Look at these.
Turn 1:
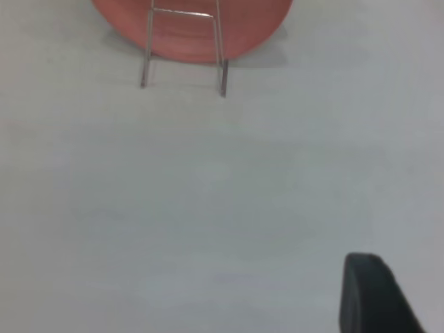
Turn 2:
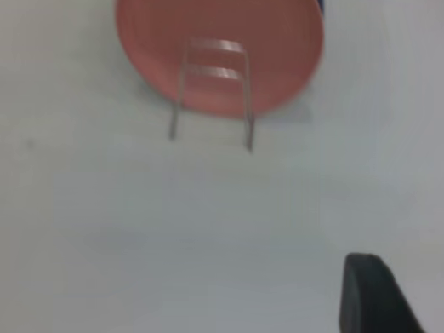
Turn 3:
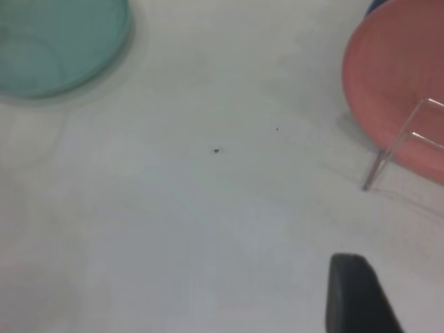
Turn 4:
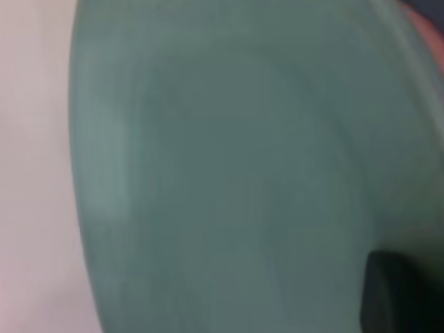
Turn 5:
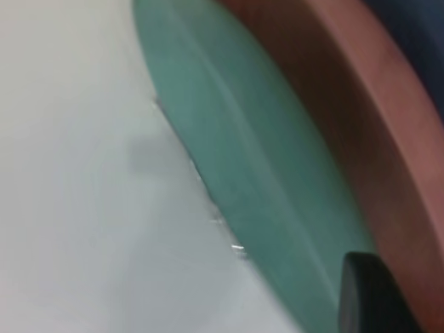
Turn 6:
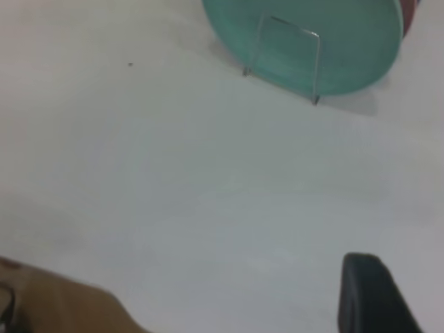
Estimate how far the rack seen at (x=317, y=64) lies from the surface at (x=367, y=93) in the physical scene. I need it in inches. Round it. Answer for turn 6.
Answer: 3 inches
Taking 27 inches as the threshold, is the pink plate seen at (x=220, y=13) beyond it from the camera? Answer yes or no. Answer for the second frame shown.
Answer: No
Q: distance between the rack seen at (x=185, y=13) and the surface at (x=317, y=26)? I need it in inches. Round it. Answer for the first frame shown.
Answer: 6 inches
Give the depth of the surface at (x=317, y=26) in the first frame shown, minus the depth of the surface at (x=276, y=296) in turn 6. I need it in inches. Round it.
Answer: 5 inches
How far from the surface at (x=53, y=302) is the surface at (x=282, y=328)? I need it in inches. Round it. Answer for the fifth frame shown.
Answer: 7 inches
